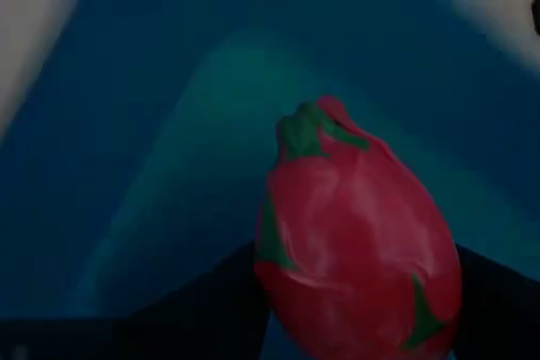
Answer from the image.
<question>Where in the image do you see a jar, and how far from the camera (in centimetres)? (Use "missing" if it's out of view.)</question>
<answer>missing</answer>
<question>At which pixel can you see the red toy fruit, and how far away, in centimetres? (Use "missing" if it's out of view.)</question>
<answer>(x=353, y=278), 7.3 centimetres</answer>
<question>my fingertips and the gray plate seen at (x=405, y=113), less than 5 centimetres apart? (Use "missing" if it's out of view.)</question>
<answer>missing</answer>
